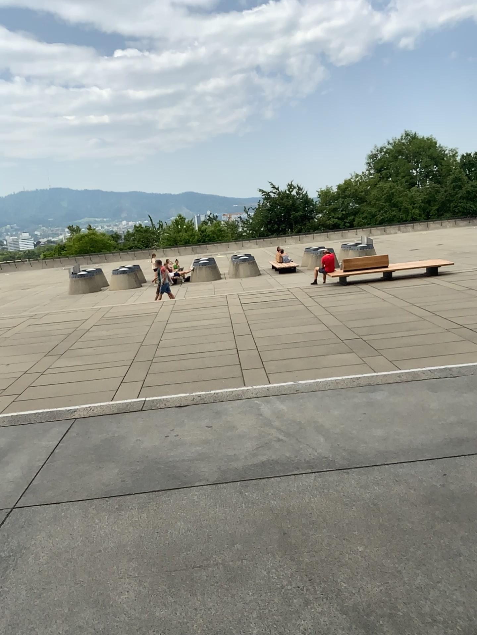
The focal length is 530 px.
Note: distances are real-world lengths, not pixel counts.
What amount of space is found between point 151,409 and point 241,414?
2.71 feet

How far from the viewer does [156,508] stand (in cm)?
274

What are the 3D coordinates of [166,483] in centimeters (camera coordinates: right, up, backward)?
(-41, -95, -300)

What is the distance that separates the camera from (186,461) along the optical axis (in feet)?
10.7

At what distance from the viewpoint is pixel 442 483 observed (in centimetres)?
269

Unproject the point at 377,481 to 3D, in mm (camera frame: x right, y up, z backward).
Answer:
(731, -877, -2803)

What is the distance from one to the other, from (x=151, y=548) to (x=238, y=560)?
1.38ft

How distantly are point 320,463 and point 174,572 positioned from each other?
1.14 metres

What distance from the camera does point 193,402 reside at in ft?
14.7

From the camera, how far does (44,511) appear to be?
282cm

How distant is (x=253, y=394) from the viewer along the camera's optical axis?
4570 mm

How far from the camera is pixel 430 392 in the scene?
13.3 ft

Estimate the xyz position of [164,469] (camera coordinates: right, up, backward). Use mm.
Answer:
(-453, -920, -3178)

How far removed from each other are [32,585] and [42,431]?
6.23ft

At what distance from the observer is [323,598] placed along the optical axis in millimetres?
1980

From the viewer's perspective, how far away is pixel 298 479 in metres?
2.94

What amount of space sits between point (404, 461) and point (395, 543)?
2.59ft
